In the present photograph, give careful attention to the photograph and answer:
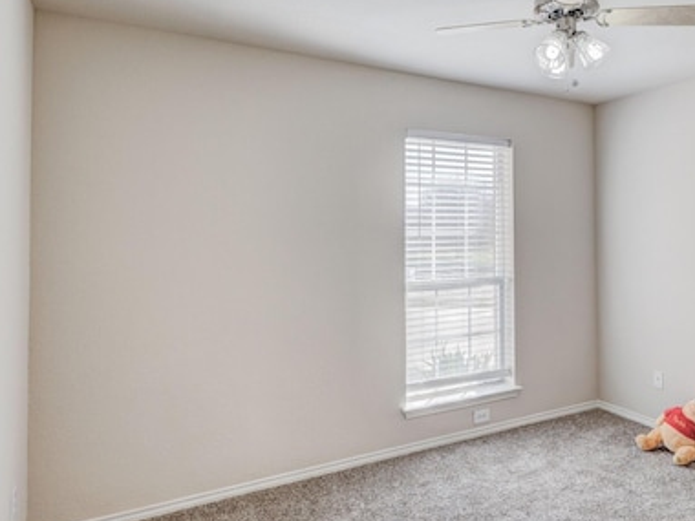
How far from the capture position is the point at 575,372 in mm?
4216

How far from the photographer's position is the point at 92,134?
2.89 meters

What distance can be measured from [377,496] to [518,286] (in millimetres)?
1737

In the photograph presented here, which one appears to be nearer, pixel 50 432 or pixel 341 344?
pixel 50 432

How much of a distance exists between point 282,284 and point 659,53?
253 centimetres

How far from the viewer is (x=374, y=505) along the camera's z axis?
9.92 ft

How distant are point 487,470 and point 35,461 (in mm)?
2271

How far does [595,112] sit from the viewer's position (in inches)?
165

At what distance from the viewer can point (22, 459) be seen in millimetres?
2742

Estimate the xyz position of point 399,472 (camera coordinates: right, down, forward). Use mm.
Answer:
(326, 1224, 3384)

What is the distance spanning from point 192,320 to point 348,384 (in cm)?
98

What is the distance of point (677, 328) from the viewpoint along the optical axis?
143 inches

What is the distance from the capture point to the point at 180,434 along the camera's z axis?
3.13m

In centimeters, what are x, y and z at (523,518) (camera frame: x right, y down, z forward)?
(88, 126, 277)

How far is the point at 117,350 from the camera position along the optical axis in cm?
299

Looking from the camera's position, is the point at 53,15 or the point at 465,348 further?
the point at 465,348

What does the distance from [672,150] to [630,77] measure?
23.9 inches

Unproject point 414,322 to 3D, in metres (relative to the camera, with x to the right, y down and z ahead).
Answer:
(0.45, 0.40, 3.70)

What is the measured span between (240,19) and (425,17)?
2.92ft

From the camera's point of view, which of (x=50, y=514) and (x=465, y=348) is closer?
(x=50, y=514)

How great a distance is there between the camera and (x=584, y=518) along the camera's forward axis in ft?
8.95
